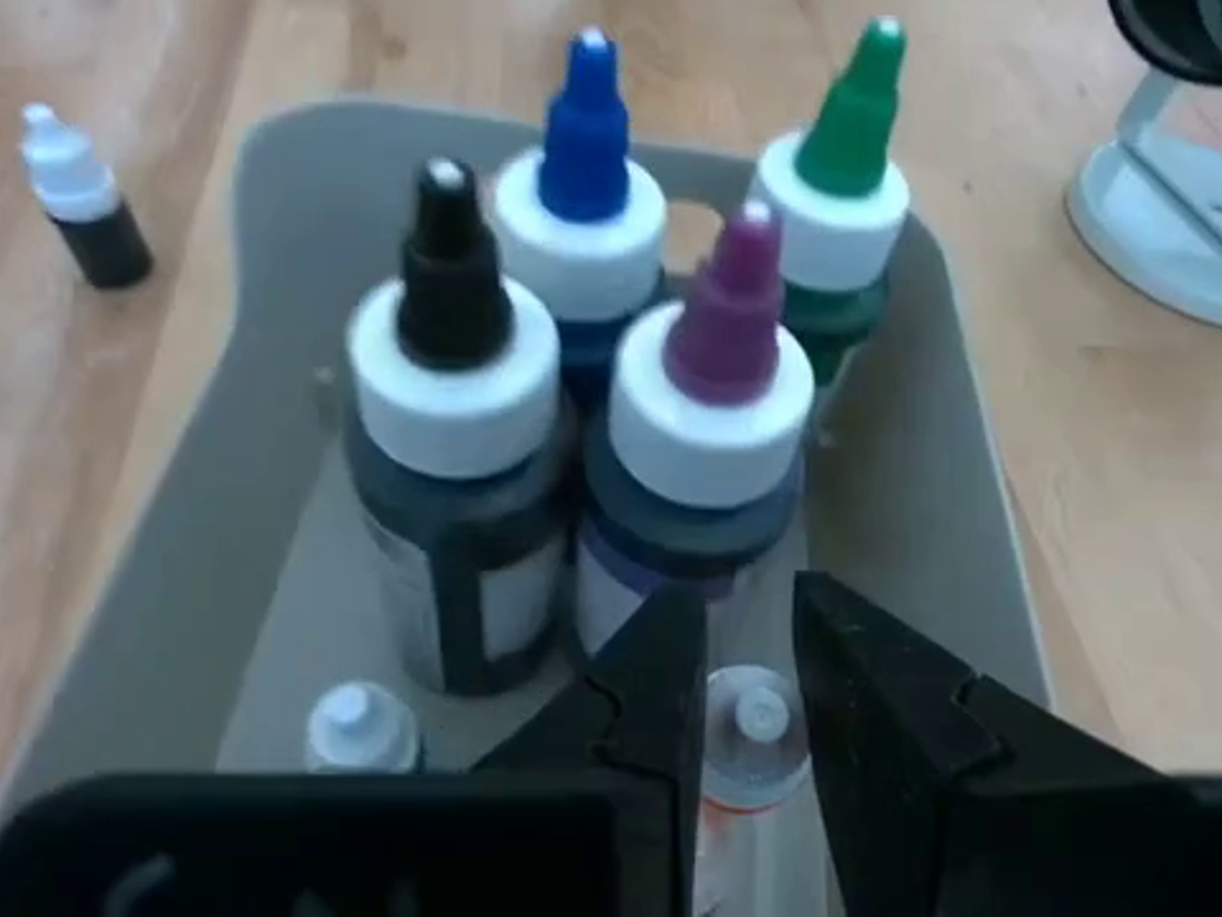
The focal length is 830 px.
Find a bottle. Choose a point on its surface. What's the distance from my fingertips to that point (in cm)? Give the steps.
Where the fingertips would meet: at (750, 602), depth ≈ 10.9 cm
Bottle: at (72, 179), depth ≈ 20.4 cm
Ahead = object depth − fingertip depth = 20.4 − 10.9 = 9.5 cm
Right of the fingertips ≈ -16.0 cm
Down from the fingertips ≈ -8.9 cm
Total distance = √(ahead² + right² + down²) = √(9.5² + (-16.0)² + (-8.9)²) = 20.6 cm
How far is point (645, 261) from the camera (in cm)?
12.9
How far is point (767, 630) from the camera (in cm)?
20.0
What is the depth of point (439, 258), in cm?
9.3
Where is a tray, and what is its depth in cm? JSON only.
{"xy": [238, 622], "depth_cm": 16.9}
